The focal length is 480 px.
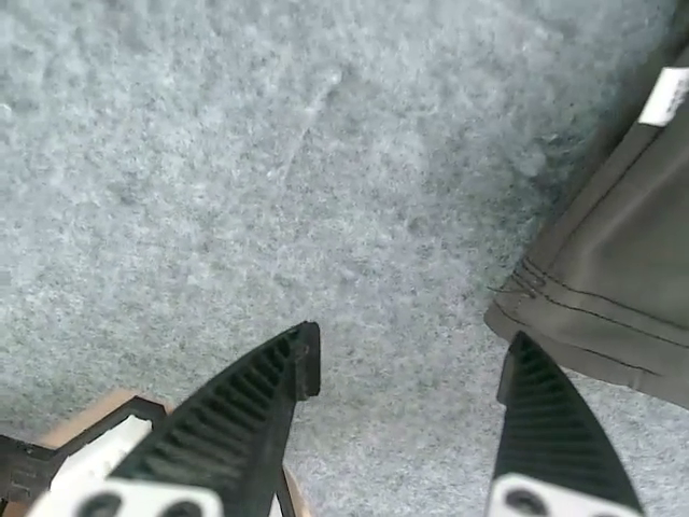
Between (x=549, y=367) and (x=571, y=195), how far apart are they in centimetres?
6.2

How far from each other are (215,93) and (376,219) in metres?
0.068

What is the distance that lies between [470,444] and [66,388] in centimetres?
18.4

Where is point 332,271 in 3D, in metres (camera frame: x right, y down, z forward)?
(-0.009, 0.005, 0.186)

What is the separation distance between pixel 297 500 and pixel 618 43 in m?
0.235

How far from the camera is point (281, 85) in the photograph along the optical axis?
6.16 inches

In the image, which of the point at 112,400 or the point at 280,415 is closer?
the point at 280,415

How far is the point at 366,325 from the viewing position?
0.197 meters

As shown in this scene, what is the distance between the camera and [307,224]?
0.582 ft

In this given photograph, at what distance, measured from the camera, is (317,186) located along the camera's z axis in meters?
0.171

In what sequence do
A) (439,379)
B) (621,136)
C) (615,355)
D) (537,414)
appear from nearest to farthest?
(537,414) → (621,136) → (615,355) → (439,379)

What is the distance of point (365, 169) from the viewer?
16.8 cm

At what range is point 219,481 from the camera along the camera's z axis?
0.081 meters

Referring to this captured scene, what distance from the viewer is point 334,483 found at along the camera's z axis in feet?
0.778

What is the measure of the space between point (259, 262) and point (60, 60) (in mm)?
91

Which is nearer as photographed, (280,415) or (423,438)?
(280,415)

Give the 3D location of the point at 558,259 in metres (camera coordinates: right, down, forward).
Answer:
(0.064, 0.000, 0.153)

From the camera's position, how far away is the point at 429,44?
15.0cm

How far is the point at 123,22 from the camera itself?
14.9cm

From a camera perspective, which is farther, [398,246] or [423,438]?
[423,438]

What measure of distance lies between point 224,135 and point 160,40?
33 millimetres

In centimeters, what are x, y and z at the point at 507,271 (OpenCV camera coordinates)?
(5.8, 0.5, 18.4)

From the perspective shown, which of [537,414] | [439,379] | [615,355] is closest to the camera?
[537,414]
